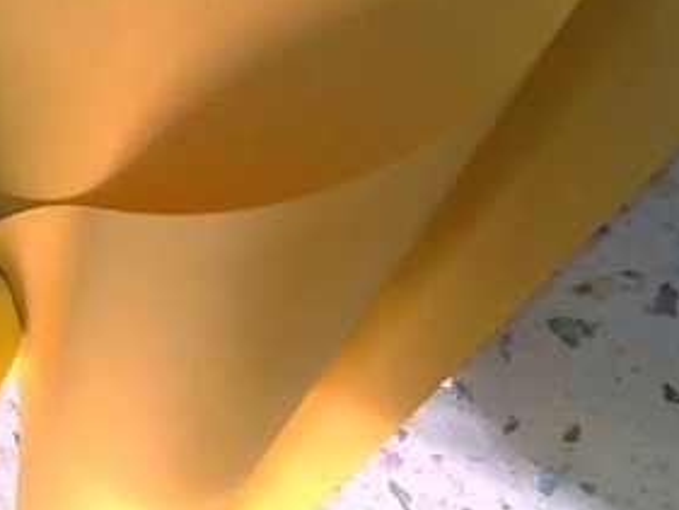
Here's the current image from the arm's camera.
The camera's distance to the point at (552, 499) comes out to 10 cm.
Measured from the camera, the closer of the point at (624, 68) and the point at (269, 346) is the point at (624, 68).
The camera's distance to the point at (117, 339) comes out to 12 cm.
